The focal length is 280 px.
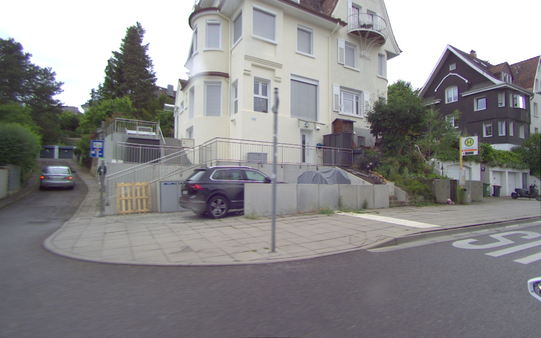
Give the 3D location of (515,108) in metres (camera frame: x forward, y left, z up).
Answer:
(31.17, -27.29, 6.76)

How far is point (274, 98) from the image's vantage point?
5262 millimetres

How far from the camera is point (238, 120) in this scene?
14.6 meters

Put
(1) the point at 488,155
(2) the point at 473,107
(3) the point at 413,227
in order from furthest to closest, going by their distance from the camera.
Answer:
(2) the point at 473,107 > (1) the point at 488,155 > (3) the point at 413,227

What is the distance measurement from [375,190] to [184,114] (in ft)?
40.3

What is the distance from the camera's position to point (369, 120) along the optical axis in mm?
16661

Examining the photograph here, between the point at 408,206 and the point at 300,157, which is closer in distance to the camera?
the point at 408,206

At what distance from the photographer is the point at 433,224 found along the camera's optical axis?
7129mm

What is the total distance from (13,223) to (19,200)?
6.49 meters

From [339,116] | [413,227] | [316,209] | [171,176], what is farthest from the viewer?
[339,116]

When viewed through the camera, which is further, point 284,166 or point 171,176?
point 284,166

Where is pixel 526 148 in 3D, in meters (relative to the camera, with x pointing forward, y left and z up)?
(27.48, -25.14, 2.11)

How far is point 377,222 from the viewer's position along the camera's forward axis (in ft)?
24.1

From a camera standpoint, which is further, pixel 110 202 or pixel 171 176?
pixel 171 176

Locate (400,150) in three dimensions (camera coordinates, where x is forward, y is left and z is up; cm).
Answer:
(1714, -793, 121)

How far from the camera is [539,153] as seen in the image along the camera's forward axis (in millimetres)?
26028

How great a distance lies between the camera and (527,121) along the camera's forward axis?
33.4m

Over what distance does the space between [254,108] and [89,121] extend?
17.8 m

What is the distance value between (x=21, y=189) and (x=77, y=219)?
1038 centimetres

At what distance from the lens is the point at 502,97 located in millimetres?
30444

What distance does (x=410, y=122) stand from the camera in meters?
15.6

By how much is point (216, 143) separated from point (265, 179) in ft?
21.8

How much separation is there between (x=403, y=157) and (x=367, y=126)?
14.8ft
